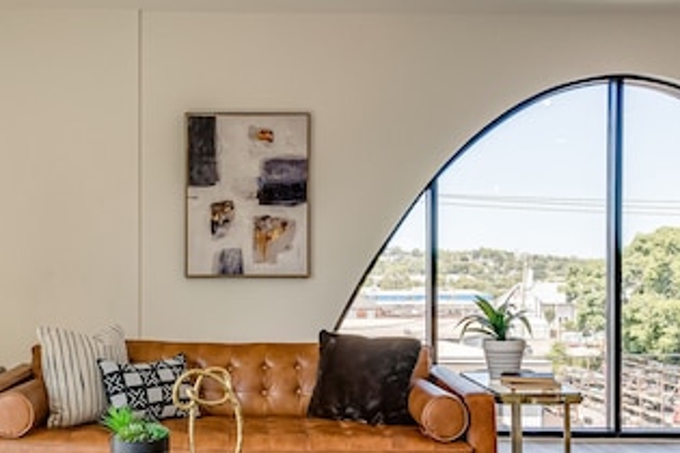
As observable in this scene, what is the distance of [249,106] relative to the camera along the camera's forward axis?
4918mm

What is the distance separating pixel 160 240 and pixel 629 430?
3.24 metres

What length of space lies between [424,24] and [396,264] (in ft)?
4.81

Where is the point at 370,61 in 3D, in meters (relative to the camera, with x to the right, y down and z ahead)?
(0.17, -0.99, 5.05)

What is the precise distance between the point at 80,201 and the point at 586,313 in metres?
3.27

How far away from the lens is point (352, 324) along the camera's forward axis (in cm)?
511

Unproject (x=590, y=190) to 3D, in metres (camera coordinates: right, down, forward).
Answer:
(1.58, -0.21, 5.43)

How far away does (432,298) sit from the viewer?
5.24 metres

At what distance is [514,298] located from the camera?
210 inches

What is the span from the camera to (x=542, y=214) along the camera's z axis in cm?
538

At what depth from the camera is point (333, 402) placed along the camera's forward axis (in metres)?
3.57

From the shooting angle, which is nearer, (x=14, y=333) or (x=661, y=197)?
(x=14, y=333)

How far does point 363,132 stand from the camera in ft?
16.5

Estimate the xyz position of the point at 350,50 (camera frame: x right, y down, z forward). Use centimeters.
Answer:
(5, -106, 504)

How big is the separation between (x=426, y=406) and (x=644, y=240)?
274 centimetres

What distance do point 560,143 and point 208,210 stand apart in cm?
229

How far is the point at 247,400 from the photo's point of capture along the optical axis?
370 cm

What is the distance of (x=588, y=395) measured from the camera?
5.37 metres

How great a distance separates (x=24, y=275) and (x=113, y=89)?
1.24 meters
